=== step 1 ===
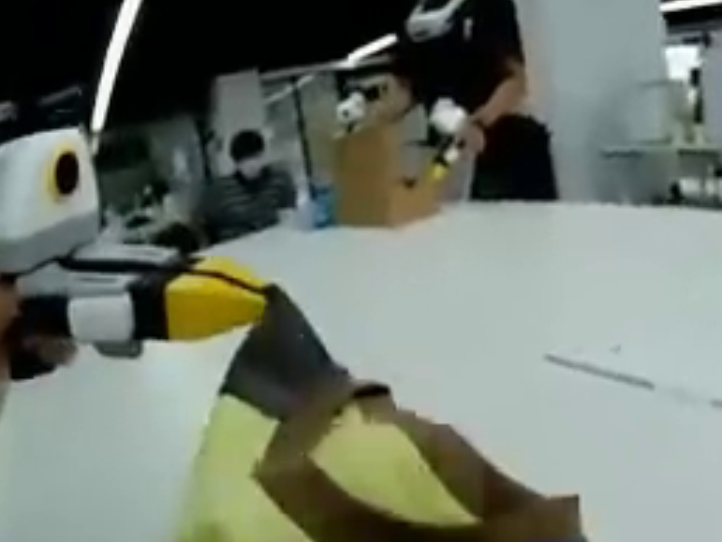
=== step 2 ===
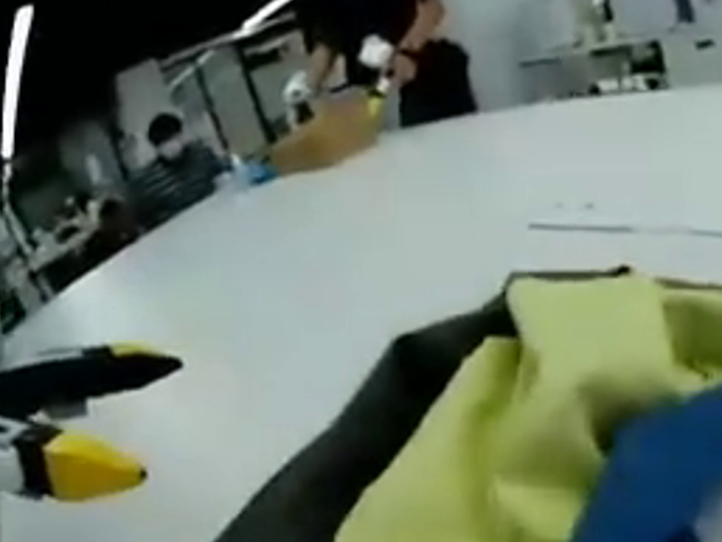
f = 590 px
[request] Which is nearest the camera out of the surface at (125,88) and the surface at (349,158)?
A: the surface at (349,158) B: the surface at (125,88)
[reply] A
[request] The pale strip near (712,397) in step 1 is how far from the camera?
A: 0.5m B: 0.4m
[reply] B
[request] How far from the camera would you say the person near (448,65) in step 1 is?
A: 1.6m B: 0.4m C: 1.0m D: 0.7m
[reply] A
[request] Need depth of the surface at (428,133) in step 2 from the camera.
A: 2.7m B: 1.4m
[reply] B
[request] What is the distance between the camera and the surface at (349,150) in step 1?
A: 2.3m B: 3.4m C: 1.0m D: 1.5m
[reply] D
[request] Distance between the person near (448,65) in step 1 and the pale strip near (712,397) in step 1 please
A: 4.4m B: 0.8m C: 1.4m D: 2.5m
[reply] C
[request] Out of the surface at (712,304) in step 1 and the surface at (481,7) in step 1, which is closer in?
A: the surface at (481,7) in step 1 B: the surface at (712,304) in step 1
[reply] B
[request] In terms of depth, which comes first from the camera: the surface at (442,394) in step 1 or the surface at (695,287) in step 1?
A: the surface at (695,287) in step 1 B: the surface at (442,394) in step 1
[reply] B
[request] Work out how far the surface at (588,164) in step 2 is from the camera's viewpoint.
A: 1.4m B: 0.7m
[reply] B
